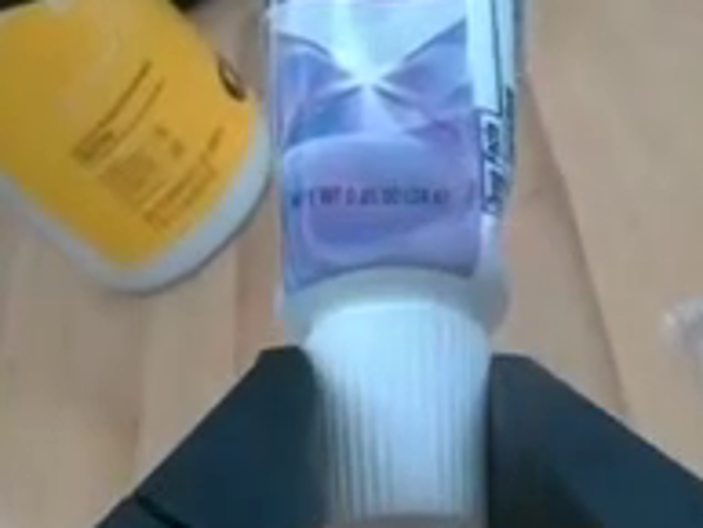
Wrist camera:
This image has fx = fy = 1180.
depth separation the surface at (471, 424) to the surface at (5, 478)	384 mm
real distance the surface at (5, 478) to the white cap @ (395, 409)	419 mm
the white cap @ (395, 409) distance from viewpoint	99 mm
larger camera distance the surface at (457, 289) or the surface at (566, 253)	the surface at (566, 253)
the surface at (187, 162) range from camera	462 mm
